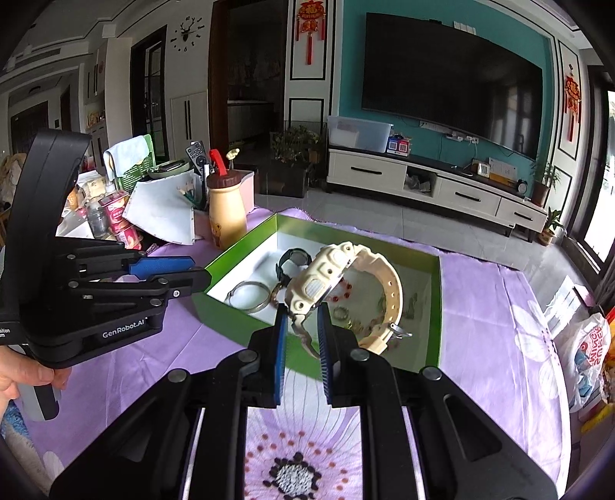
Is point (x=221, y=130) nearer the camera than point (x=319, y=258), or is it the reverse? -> point (x=319, y=258)
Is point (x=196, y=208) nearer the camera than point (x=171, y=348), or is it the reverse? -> point (x=171, y=348)
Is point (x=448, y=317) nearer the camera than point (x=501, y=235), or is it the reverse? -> point (x=448, y=317)
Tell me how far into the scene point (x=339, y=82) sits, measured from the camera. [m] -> about 1.605 metres
